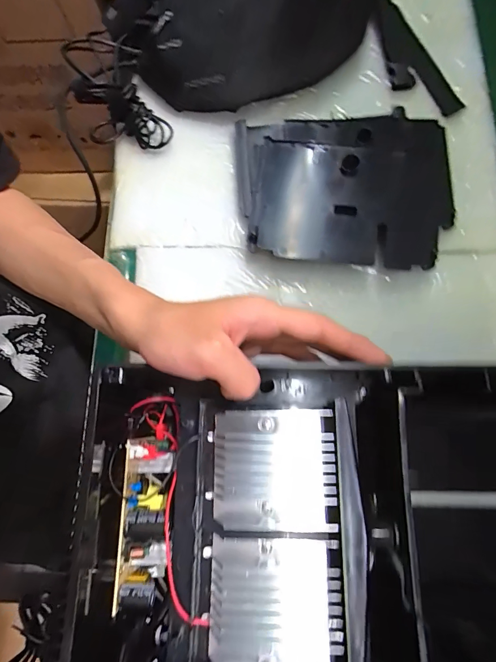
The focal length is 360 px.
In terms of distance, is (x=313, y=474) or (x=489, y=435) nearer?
(x=313, y=474)

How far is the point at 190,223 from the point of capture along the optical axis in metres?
0.382

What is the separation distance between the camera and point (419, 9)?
0.437 meters

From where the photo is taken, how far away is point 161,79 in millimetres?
404

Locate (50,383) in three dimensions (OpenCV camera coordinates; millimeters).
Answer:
(-198, 53, 357)

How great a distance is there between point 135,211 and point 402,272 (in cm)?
28.6

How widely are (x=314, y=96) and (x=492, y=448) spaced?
0.428 metres

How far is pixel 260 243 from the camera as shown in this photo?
13.55 inches

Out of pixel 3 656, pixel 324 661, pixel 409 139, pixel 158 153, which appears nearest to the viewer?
pixel 324 661

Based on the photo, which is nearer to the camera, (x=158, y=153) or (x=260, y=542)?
(x=260, y=542)

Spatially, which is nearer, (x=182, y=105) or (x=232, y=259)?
(x=232, y=259)

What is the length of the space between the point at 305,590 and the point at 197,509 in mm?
79

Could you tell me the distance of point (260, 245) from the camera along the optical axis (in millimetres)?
344

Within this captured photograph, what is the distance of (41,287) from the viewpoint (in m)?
0.270

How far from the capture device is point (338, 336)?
213mm

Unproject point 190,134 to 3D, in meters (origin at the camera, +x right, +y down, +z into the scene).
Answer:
(-0.066, -0.224, 0.406)

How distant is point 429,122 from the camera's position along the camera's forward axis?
0.368m

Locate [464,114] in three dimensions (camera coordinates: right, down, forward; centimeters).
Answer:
(24.5, -24.6, 40.4)

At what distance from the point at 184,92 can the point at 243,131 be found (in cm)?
8.9

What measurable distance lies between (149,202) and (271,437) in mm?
297

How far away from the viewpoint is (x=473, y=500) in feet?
1.008

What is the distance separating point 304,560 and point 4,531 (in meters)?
0.316

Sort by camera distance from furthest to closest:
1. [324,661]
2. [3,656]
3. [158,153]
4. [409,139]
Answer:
[3,656], [158,153], [409,139], [324,661]
